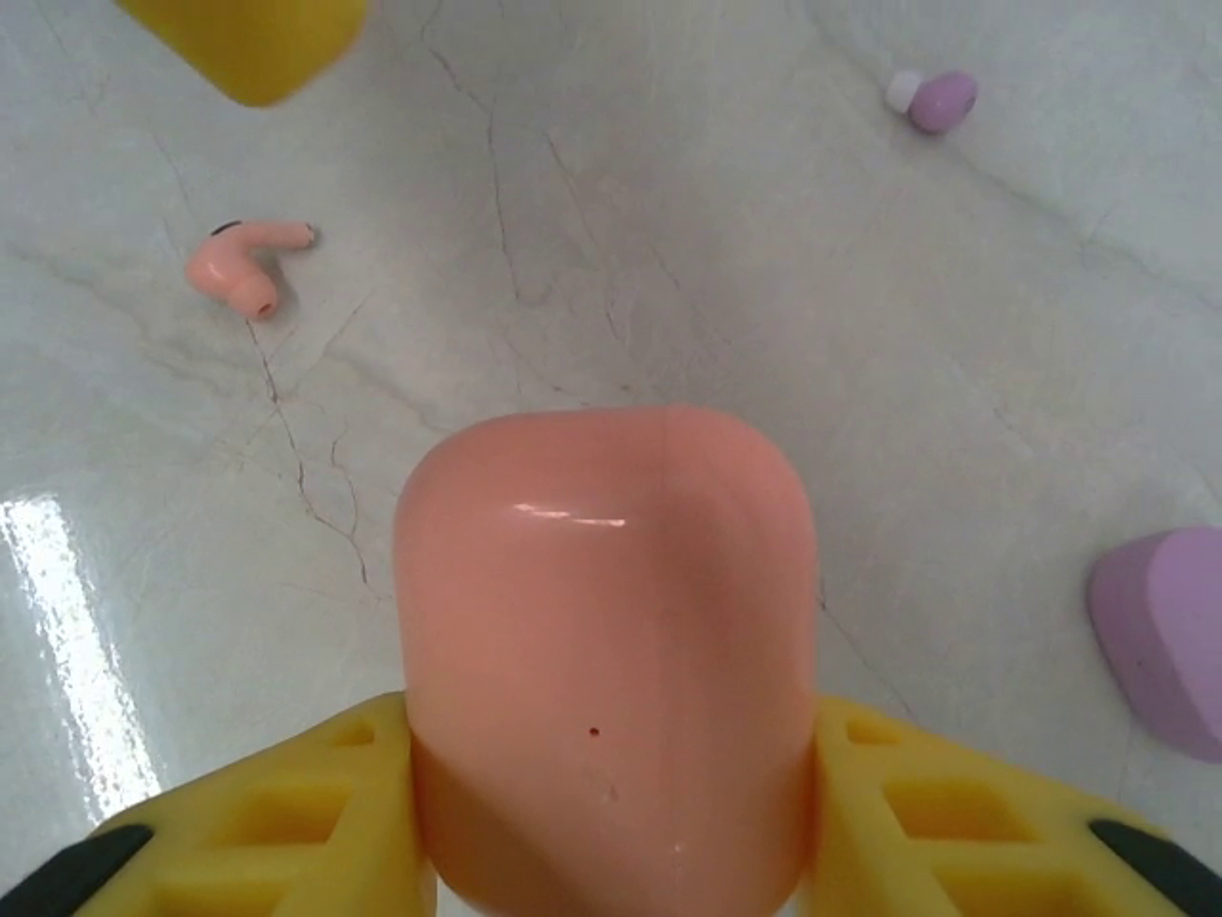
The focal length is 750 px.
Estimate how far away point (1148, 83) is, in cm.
26.2
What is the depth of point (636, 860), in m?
0.072
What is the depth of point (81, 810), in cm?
15.6
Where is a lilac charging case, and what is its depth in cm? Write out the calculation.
Position in the image: (1156, 591)
Edge pixels: (1155, 535), (1155, 732)
Size in pixels = 732 - 535 = 197 px
True size ≈ 5.0 cm
Distance = focal length · true size / size in pixels = 750 · 5.0 / 197 = 19.0 cm
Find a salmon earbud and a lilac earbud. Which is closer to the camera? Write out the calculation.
Salmon earbud: pixel (222, 268), depth ≈ 17.9 cm
Lilac earbud: pixel (936, 104), depth ≈ 22.9 cm
Comparison: 17.9 < 22.9
Answer: salmon earbud
